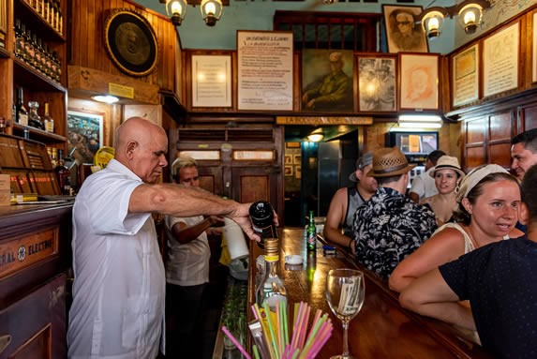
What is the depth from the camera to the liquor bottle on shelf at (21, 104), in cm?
238.9
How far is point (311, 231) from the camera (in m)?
2.316
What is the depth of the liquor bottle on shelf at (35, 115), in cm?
259.6
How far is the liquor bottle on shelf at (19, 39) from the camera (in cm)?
230.1
